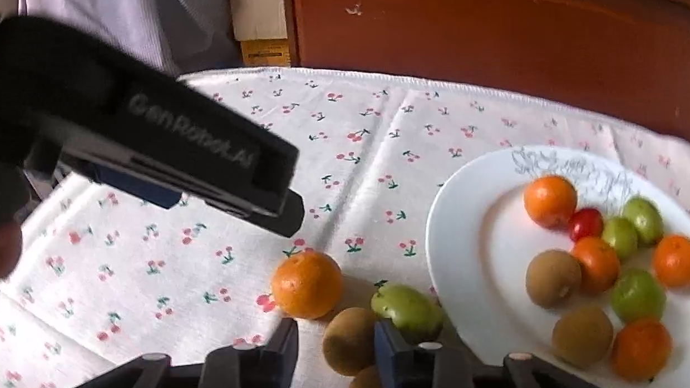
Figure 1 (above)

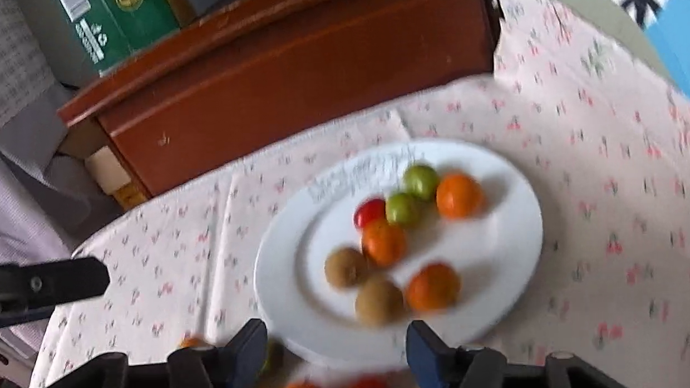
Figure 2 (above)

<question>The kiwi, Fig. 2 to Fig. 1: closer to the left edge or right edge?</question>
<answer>Right edge.</answer>
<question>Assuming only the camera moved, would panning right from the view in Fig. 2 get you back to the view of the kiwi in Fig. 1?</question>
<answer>No.</answer>
